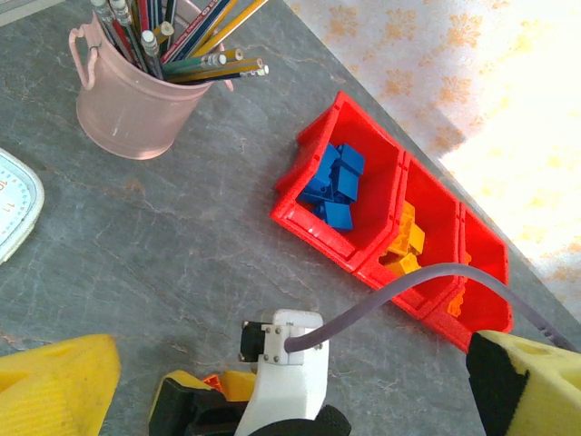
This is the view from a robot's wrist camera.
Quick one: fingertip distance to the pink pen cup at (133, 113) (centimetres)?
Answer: 24.9
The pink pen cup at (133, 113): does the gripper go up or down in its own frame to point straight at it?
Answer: up
